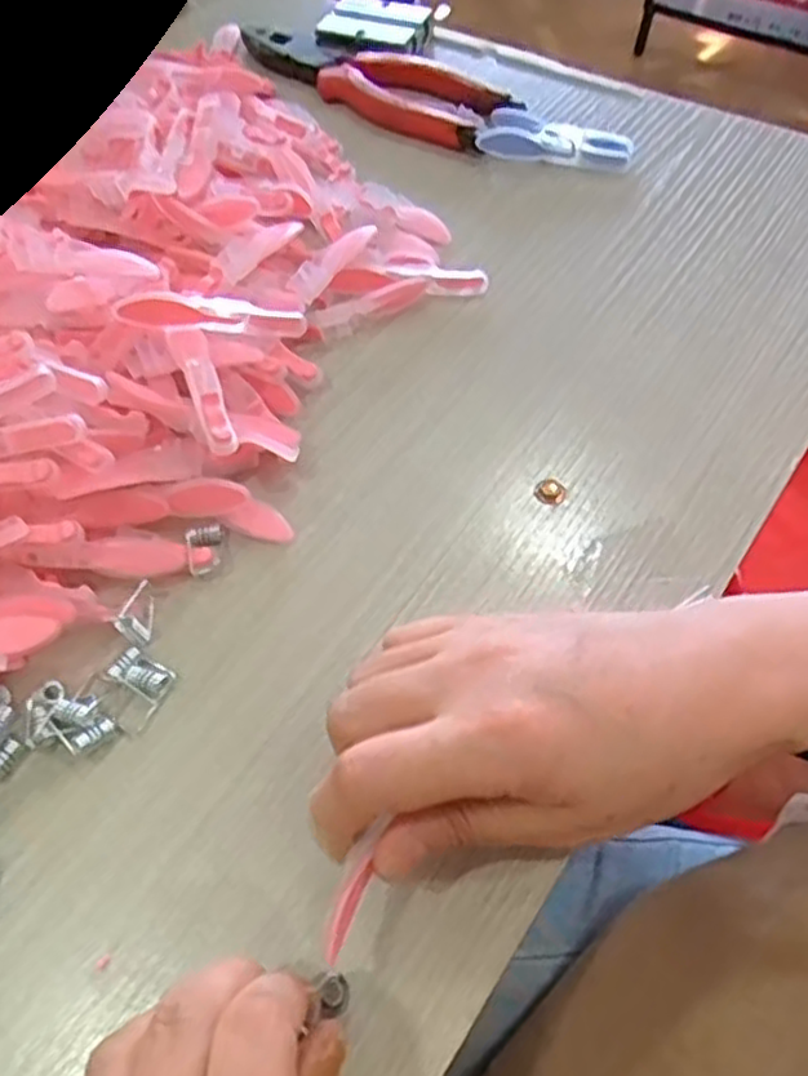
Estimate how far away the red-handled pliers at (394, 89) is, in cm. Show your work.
Opposite edges: (240, 32), (484, 123)
Actual span across the line of sight ≈ 15.0 cm
Span in pixels = √((484 - 240)² + (123 - 32)²) = 260 px
Focal length ≈ 830 px
Distance from the camera = focal length · actual span / span in pixels = 830 · 15.0 / 260 = 47.9 cm
